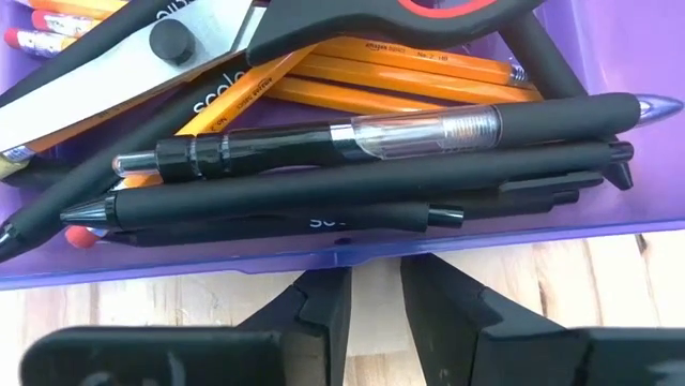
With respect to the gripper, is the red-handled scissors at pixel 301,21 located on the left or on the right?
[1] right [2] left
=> 2
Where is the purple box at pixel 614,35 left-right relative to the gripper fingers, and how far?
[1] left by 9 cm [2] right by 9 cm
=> 2
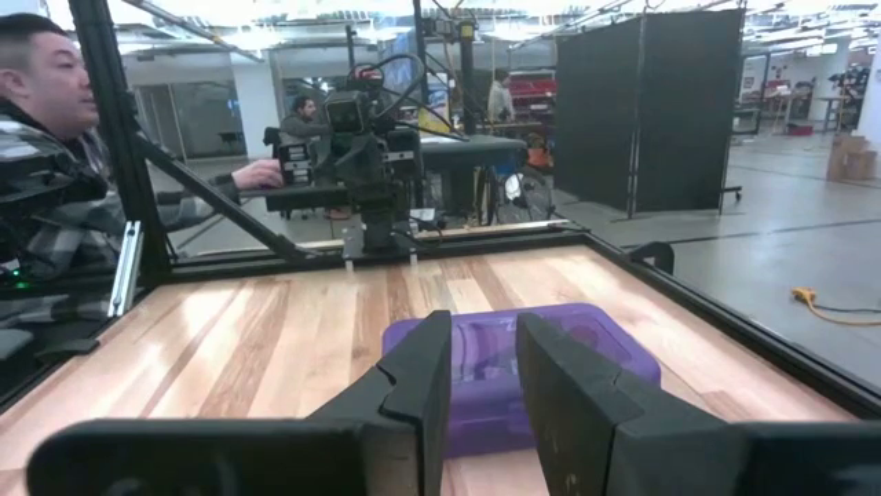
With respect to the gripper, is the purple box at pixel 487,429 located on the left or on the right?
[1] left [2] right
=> 2
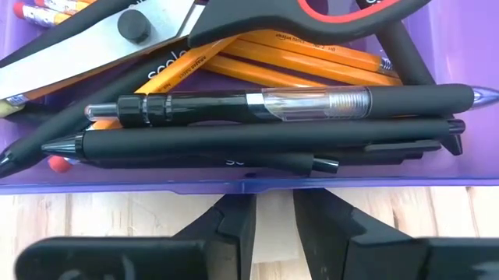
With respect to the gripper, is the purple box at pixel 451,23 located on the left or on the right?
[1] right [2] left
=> 1
